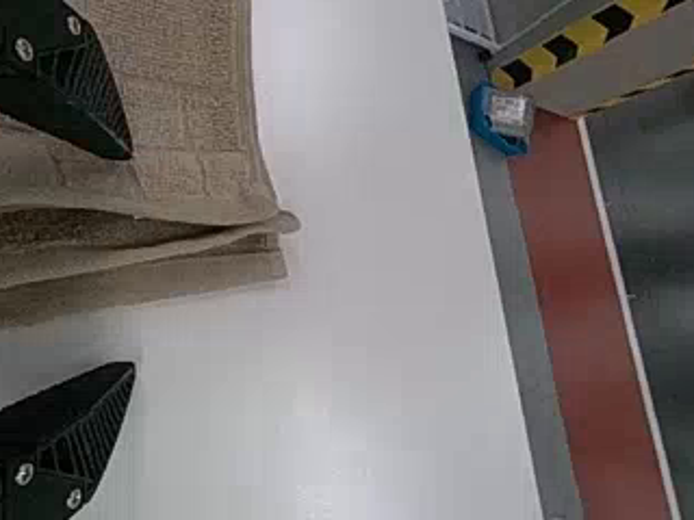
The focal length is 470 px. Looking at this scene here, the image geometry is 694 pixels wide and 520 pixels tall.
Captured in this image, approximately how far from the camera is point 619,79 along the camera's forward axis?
222.2 cm

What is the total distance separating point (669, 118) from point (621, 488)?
10.521 ft

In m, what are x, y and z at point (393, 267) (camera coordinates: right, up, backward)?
(0.028, -0.005, -0.298)

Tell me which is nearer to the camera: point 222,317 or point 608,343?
point 222,317

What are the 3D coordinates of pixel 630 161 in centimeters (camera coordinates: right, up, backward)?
(184.5, 64.8, -320.5)

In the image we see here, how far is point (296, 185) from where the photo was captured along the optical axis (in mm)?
262

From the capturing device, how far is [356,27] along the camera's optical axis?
324 millimetres

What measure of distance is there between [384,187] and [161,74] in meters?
0.150

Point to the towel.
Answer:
(194,131)

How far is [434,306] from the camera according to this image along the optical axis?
1.028ft

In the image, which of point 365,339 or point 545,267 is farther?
point 545,267

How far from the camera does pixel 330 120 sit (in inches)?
11.41

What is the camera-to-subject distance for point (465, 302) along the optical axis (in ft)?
1.100

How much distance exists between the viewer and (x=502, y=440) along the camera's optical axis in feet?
1.074

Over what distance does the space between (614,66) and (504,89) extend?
462 millimetres

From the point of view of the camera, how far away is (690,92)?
4.761 metres

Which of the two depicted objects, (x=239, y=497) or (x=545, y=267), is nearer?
(x=239, y=497)

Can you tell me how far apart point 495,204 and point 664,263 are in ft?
6.381
